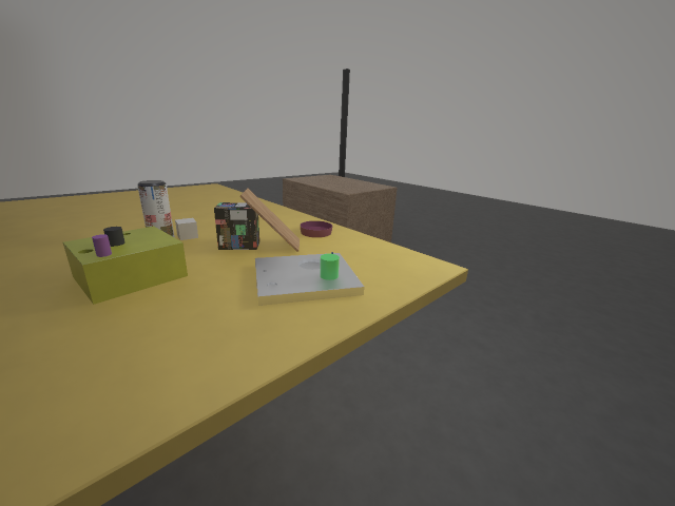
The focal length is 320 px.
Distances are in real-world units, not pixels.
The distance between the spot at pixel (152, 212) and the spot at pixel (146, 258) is 20.5 centimetres.
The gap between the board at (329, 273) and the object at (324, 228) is 14.3 centimetres.
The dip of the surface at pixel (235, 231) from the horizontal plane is 90°.
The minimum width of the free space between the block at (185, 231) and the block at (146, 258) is 9.6 centimetres.
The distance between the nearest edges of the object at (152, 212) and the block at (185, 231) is 1.0 centimetres.
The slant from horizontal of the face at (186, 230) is 90°.
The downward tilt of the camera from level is 22°.
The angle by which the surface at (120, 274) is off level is 90°.
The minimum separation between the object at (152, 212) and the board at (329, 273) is 23.5 centimetres.
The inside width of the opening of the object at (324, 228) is 8.1 centimetres.
